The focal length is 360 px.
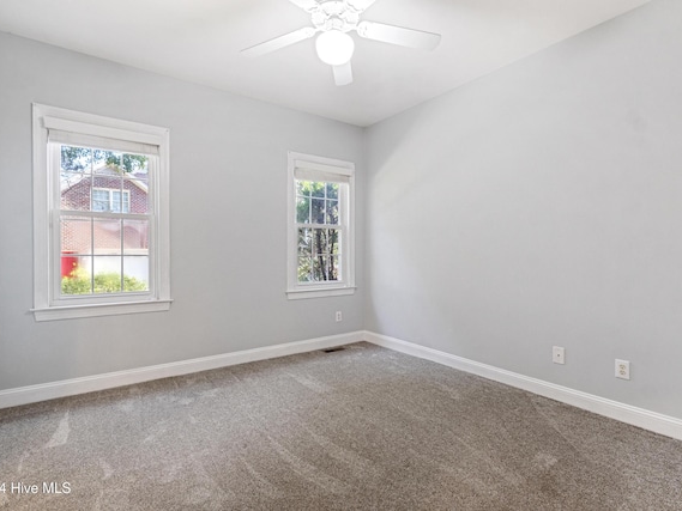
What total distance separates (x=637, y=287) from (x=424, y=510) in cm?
195

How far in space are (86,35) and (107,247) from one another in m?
1.59

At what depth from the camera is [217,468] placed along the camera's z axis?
6.22 feet

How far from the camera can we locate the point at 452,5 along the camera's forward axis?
2.29 meters

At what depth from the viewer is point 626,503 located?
160 centimetres

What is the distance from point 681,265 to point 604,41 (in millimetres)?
1571

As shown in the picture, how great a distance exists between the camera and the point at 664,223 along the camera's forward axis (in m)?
2.21

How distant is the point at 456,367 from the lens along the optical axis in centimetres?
346

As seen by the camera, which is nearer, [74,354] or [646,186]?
[646,186]

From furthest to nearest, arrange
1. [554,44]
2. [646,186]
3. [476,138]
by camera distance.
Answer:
[476,138] → [554,44] → [646,186]

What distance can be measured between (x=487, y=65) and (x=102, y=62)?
10.4 ft

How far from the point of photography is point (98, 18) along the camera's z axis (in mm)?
2474

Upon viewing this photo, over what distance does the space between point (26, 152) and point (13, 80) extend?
1.69 feet

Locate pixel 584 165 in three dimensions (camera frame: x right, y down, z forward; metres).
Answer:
(1.74, -0.64, 2.57)

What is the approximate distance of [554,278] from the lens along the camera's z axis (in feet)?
9.07

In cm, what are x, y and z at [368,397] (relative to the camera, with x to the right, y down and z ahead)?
(22, 110, 280)

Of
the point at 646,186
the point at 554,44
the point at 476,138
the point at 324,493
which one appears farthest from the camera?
the point at 476,138

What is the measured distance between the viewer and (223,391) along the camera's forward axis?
9.62ft

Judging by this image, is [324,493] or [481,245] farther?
[481,245]

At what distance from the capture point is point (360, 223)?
4.57 meters

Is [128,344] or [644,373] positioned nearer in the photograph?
[644,373]

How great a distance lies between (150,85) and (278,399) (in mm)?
2871

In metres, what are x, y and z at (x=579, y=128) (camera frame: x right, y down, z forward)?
(1.72, -0.92, 2.59)
